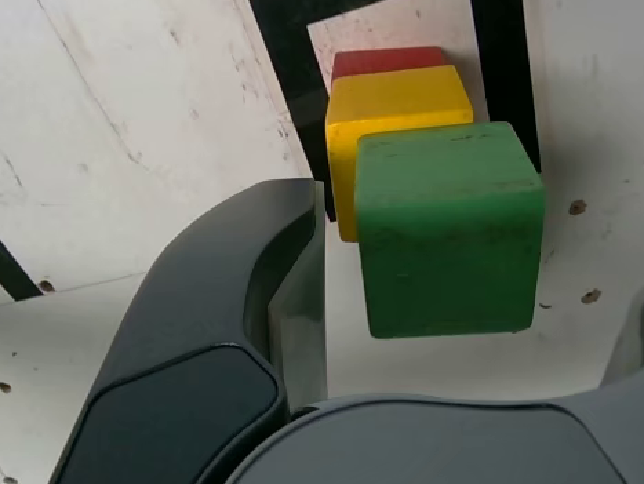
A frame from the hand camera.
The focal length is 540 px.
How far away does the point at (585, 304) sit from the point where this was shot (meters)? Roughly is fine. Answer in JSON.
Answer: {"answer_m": 0.28}
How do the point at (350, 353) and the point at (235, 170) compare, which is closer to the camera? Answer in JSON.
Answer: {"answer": "point at (235, 170)"}
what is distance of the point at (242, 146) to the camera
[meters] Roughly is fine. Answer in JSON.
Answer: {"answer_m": 0.24}
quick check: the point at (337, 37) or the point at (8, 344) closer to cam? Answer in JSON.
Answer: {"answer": "point at (337, 37)"}
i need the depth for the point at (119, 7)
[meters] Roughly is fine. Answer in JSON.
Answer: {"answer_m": 0.21}
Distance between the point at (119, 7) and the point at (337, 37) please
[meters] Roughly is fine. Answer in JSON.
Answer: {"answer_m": 0.09}
